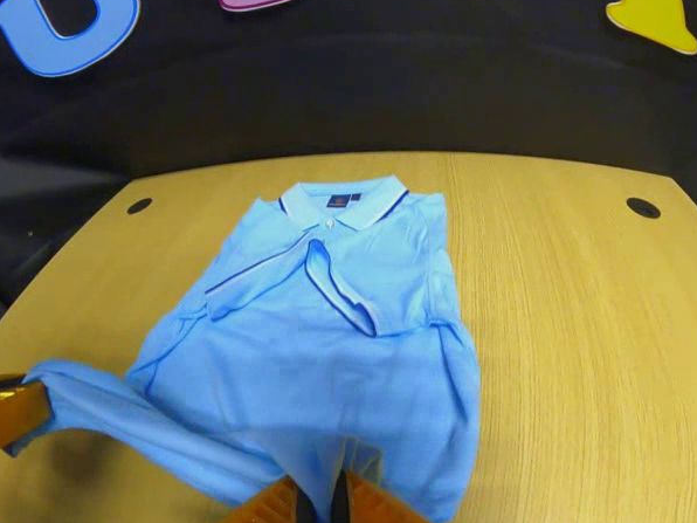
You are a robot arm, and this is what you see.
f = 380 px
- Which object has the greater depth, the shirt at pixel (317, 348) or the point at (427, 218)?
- Probably the point at (427, 218).
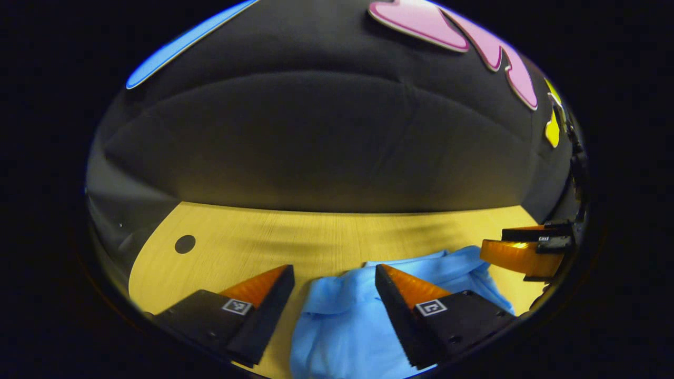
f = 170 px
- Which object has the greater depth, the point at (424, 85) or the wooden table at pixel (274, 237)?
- Probably the wooden table at pixel (274, 237).
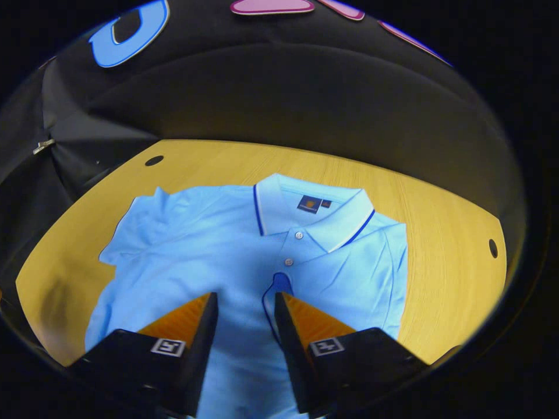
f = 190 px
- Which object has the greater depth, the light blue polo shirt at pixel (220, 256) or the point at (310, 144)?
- Probably the point at (310, 144).
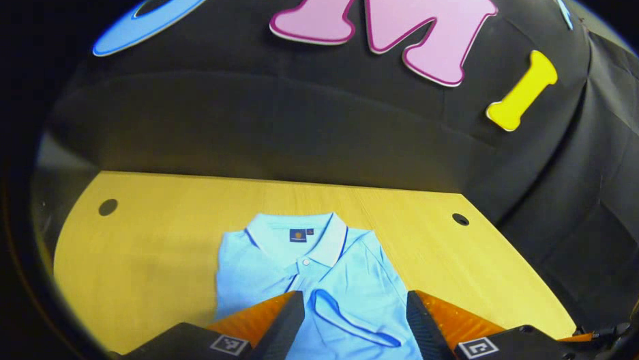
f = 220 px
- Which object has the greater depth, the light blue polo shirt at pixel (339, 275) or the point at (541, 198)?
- Probably the point at (541, 198).
